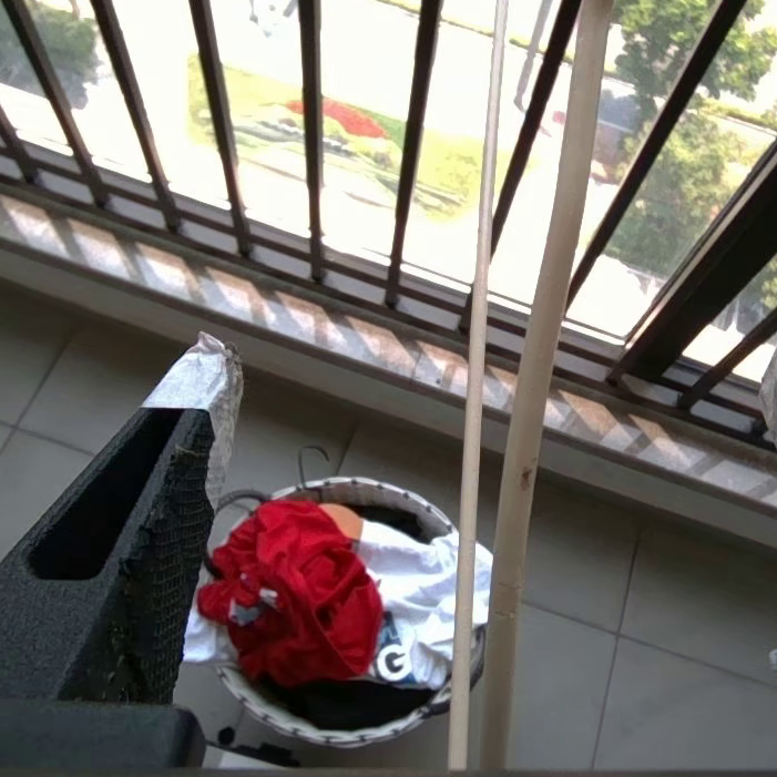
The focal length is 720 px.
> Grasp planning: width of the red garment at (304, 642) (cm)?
Maybe 19 centimetres.
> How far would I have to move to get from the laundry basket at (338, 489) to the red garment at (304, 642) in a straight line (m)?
Estimated: 0.24 metres.
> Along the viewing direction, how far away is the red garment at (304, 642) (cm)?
Its depth is about 88 centimetres.
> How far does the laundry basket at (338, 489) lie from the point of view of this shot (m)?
Its depth is about 1.05 metres.
